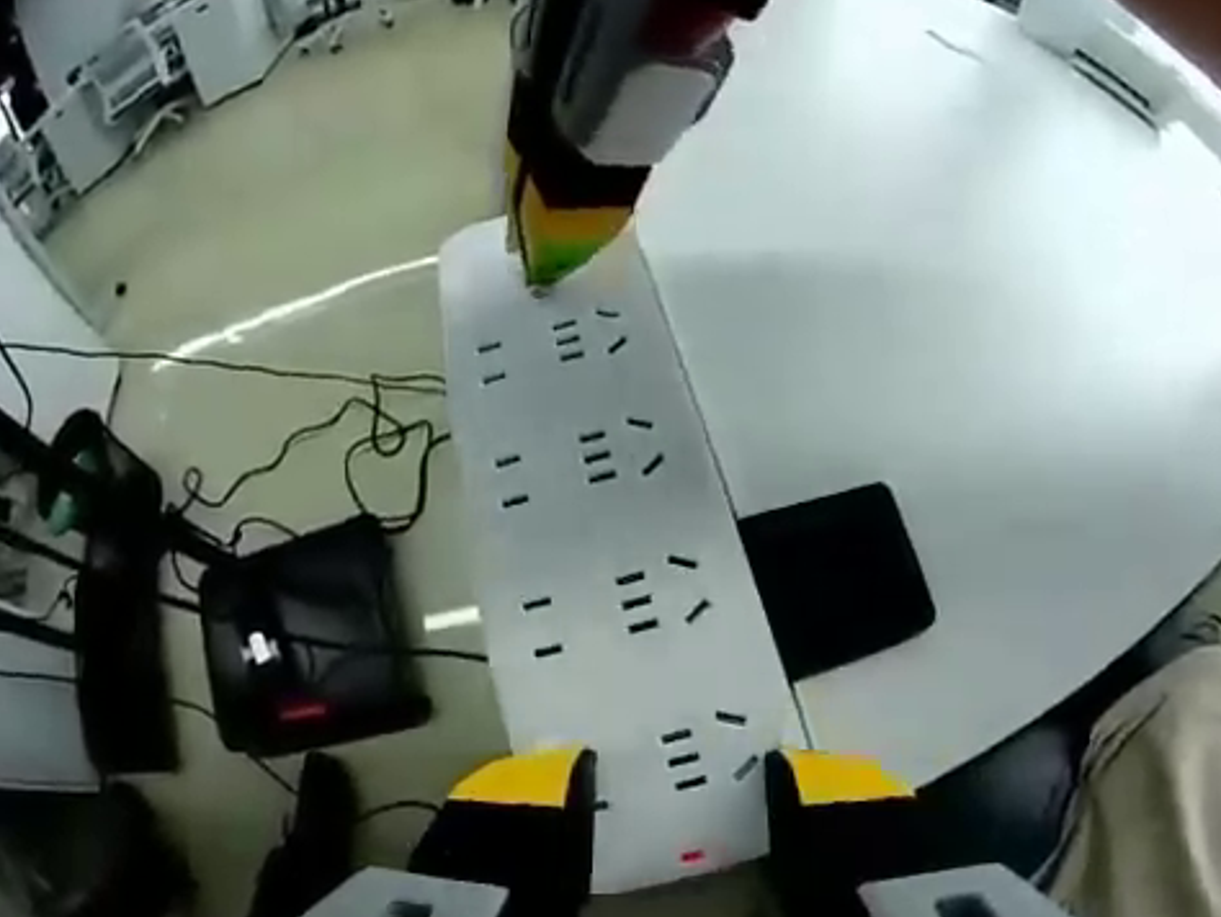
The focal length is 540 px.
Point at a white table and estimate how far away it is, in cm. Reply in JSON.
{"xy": [1021, 323], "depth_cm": 21.1}
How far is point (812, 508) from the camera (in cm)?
16.4
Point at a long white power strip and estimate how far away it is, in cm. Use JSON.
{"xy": [604, 560], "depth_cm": 14.0}
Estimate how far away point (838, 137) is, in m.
0.254
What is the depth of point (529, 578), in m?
0.139
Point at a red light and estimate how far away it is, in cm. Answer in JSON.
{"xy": [302, 712], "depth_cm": 71.1}
